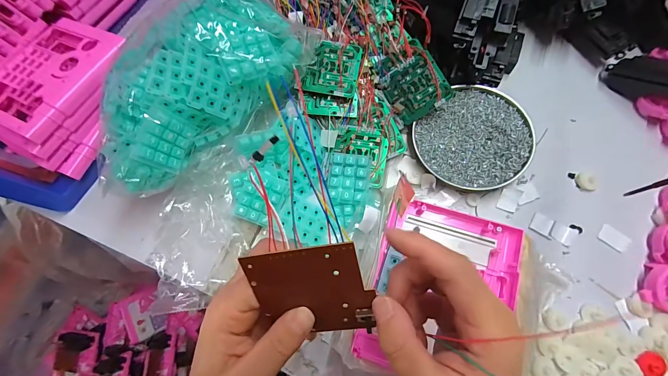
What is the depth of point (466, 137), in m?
0.353
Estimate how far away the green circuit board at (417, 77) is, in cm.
37.1
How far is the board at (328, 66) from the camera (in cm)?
37.3
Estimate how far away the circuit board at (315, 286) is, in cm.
18.3
